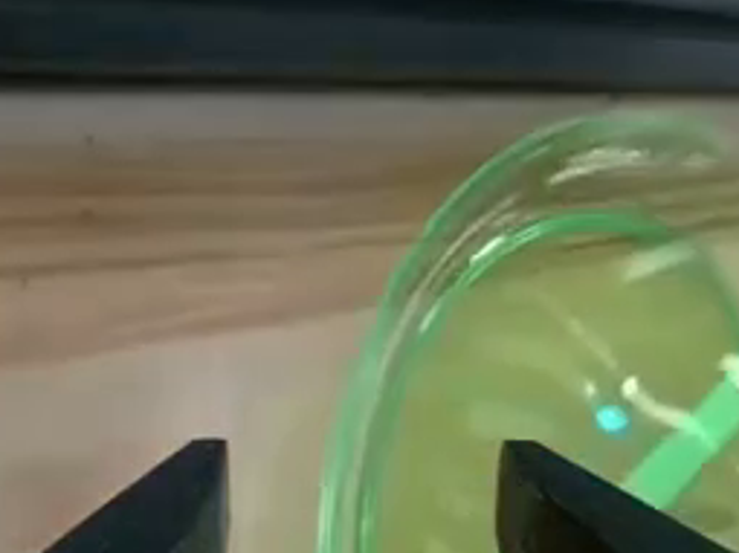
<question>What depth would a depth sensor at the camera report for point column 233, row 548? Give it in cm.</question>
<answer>14.0 centimetres</answer>
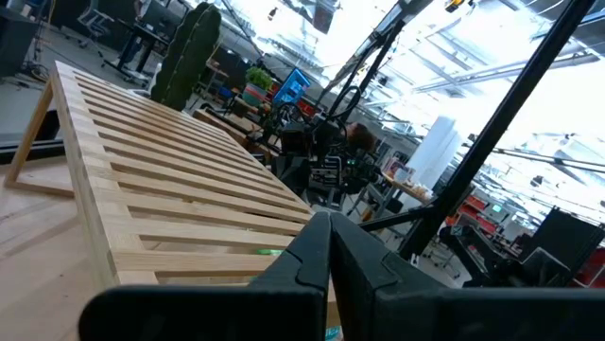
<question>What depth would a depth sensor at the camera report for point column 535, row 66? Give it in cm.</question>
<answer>66.7 centimetres</answer>
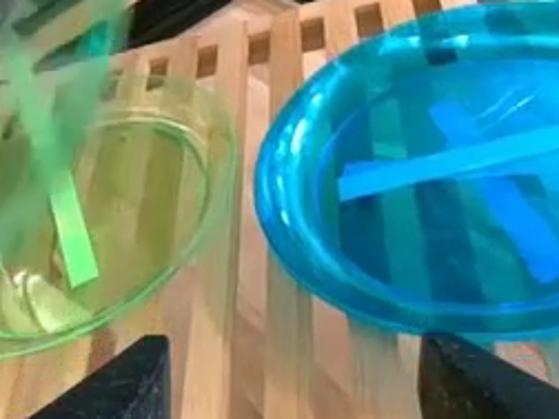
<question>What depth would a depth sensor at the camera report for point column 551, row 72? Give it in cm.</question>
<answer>27.5 centimetres</answer>
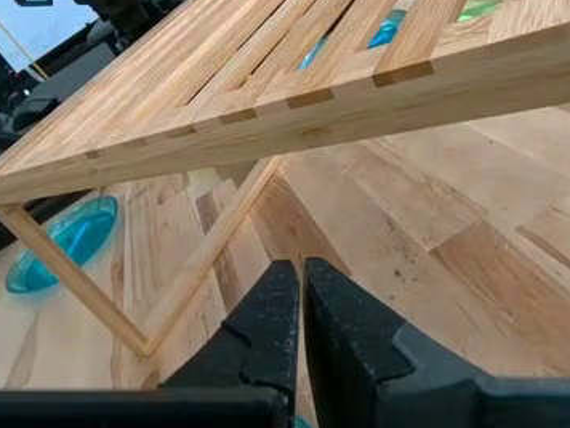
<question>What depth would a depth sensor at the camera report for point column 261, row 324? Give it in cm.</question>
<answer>7.5 centimetres</answer>
